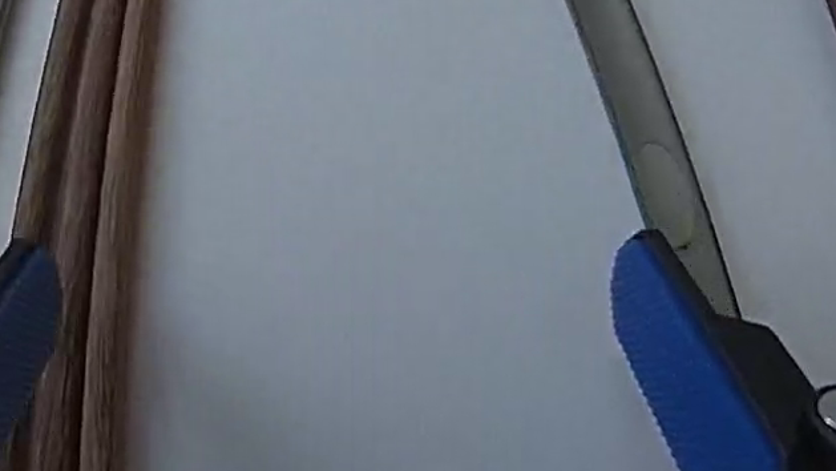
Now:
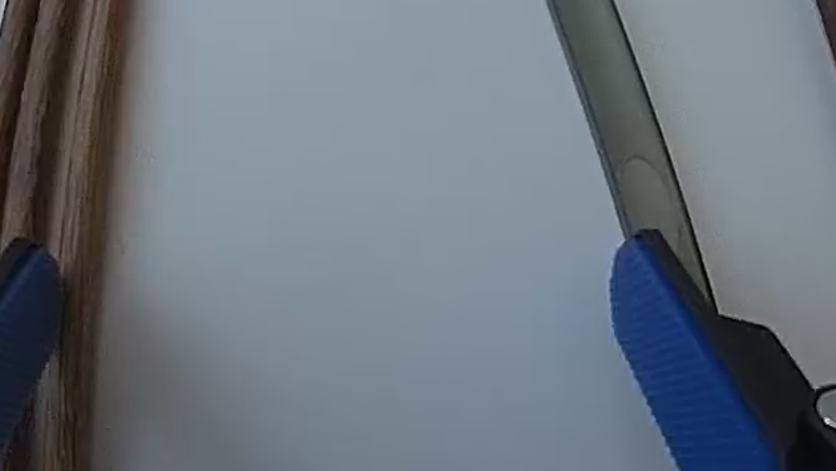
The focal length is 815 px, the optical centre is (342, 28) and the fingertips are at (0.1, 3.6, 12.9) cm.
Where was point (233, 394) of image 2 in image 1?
[260, 380]
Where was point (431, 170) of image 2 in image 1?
[455, 158]
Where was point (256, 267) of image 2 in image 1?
[282, 260]
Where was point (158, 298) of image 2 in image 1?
[190, 293]
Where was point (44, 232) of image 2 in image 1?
[87, 229]
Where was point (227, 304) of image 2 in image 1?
[255, 295]
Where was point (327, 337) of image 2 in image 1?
[351, 323]
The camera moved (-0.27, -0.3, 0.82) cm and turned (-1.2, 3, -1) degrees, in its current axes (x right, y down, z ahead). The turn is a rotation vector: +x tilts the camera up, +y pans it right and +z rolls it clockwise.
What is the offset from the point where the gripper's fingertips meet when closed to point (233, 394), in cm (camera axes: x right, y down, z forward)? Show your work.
In image 1: (260, 380)
Lens distortion: too large to triangulate
Depth by eye ≈ 11.9 cm
Right of the camera ≈ -1.7 cm
Down from the camera ≈ 5.8 cm
Offset = (right, down, depth) − fingertips = (-1.7, 5.8, 11.9) − (0.1, 3.6, 12.9) = (-1.8, 2.2, -1.0) cm
Between the fingers? no
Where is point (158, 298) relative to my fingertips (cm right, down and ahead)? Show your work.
In image 1: (190, 293)
Lens distortion: too large to triangulate
Depth by eye ≈ 12.4 cm
Right of the camera ≈ -3.0 cm
Down from the camera ≈ 4.4 cm
Offset = (right, down, depth) − fingertips = (-3.0, 4.4, 12.4) − (0.1, 3.6, 12.9) = (-3.1, 0.8, -0.5) cm
Between the fingers? maybe
